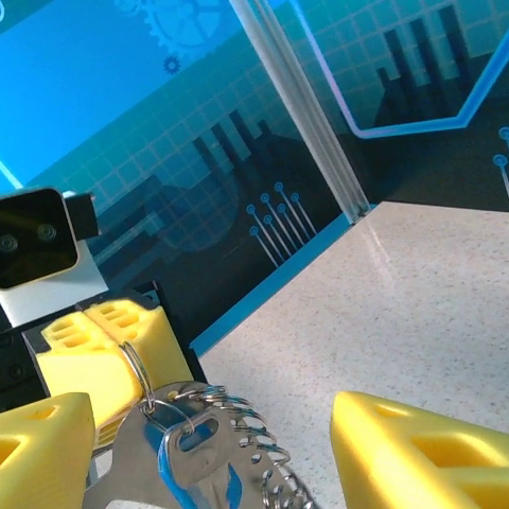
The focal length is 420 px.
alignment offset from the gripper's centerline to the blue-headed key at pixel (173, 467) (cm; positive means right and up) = -1.1, -3.9
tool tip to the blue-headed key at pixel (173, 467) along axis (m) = 0.015
